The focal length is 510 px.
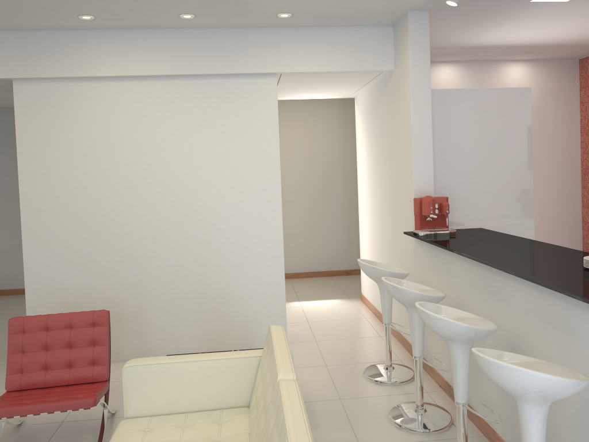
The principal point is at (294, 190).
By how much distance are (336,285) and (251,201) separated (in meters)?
3.37

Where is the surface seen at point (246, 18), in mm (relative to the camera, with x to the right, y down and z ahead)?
(-435, -1559, 4611)

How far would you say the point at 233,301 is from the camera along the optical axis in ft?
16.6

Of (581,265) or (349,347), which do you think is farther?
(349,347)

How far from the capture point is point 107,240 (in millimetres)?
4925

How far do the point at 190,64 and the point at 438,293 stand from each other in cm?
306

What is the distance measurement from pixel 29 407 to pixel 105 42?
3.18 meters

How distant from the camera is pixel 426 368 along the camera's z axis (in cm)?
445

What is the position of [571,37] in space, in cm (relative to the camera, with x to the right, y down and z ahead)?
(314, -174, 577)

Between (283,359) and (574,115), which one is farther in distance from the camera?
(574,115)

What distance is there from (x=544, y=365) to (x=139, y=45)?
421 centimetres

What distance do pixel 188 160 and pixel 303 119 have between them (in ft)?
12.6

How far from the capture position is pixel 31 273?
487cm

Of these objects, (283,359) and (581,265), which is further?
(581,265)

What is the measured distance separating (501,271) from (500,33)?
11.1 ft

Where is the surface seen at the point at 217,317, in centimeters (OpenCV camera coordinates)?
(-77, 126, 505)

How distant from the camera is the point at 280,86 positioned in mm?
5757

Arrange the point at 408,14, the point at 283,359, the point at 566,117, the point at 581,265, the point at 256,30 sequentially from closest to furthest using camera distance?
1. the point at 283,359
2. the point at 581,265
3. the point at 408,14
4. the point at 256,30
5. the point at 566,117

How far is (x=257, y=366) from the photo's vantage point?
2.94 meters

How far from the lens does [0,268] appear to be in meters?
8.14

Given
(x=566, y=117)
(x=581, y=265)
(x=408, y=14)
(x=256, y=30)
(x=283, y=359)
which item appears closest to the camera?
(x=283, y=359)

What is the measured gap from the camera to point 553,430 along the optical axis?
261 cm

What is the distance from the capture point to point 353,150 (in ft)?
28.3
